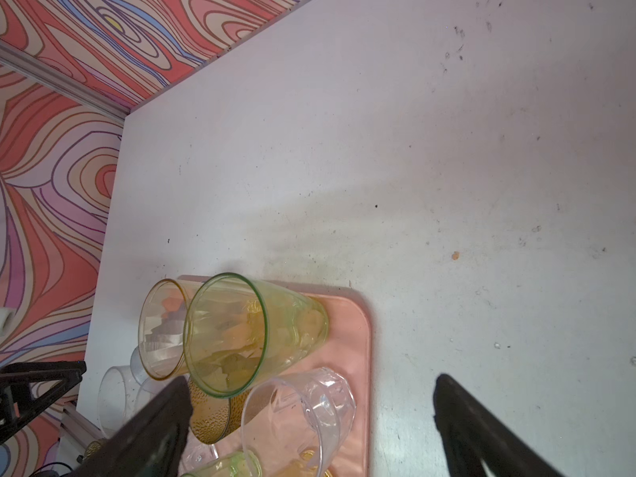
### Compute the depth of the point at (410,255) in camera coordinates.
Around 27.7 cm

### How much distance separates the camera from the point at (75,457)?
Around 55.5 cm

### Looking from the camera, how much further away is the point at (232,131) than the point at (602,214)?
Around 25.1 cm

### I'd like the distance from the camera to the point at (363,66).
Around 34.6 cm

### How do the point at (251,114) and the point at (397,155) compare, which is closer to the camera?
The point at (397,155)

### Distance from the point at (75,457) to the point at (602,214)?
Around 93.7 cm

